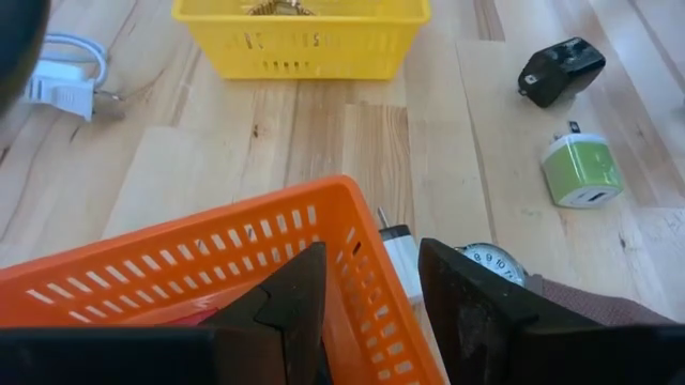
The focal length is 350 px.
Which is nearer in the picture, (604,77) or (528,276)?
(528,276)

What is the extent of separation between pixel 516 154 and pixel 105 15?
343 millimetres

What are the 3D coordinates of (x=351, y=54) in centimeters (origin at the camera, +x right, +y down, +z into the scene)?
(0.4, -9.4, 22.9)

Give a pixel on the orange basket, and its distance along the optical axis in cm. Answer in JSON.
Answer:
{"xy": [214, 257], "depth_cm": 15.6}

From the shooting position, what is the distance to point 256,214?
0.471ft

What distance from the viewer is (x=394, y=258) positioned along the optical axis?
0.16m

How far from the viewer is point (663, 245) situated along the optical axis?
0.20 meters

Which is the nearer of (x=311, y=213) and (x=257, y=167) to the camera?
(x=311, y=213)

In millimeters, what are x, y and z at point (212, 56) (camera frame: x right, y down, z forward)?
(-88, -93, 228)

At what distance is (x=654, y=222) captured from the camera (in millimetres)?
208

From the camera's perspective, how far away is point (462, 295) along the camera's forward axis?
76 mm

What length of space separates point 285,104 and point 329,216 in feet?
0.39

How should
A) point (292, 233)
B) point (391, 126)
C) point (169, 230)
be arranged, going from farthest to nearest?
point (391, 126) > point (292, 233) > point (169, 230)

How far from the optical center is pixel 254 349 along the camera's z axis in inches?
1.70

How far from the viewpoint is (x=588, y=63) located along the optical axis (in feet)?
0.75

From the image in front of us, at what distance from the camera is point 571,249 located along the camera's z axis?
0.647ft

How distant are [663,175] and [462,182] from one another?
0.443ft

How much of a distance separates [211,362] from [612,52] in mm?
371
